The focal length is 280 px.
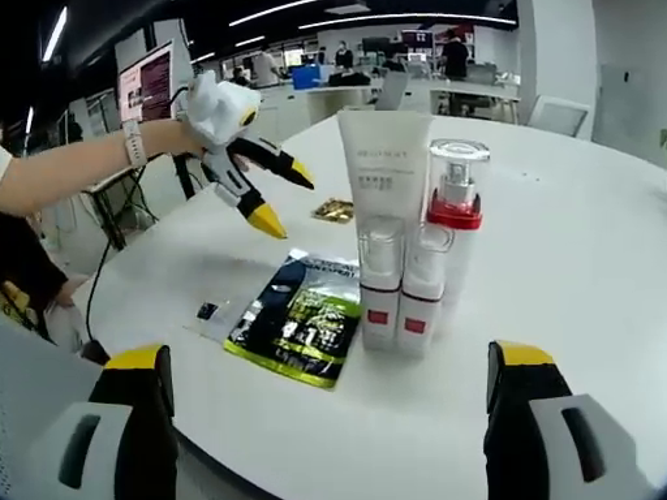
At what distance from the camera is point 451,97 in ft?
8.271

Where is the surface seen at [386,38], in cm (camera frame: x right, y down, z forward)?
(97.7, -377.4, 381.4)

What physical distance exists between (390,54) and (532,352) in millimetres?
5185

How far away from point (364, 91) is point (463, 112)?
48.49 inches

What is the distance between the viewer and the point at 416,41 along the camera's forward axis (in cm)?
361.4

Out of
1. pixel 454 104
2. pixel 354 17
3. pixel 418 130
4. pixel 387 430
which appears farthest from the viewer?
pixel 354 17

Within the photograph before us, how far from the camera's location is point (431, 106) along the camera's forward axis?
2.048 metres

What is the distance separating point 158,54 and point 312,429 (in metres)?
0.766

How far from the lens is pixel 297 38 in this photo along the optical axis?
419.2 cm

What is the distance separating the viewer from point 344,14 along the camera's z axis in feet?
12.561

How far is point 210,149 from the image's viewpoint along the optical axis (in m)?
0.262

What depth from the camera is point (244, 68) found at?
167.00 inches

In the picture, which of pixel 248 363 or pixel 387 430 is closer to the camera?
pixel 387 430

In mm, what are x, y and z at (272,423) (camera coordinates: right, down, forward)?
(-46, 137, 181)

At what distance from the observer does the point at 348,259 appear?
330 mm

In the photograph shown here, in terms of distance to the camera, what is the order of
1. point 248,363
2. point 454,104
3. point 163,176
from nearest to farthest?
1. point 248,363
2. point 163,176
3. point 454,104

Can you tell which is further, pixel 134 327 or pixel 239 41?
pixel 239 41

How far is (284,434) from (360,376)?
0.078 m

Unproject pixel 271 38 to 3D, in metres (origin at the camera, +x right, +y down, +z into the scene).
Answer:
(-1.226, -4.148, 4.158)

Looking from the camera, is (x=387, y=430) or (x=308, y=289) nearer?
(x=387, y=430)

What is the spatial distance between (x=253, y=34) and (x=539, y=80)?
5058 mm

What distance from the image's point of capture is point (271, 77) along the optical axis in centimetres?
388.6

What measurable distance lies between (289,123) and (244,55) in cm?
333.8
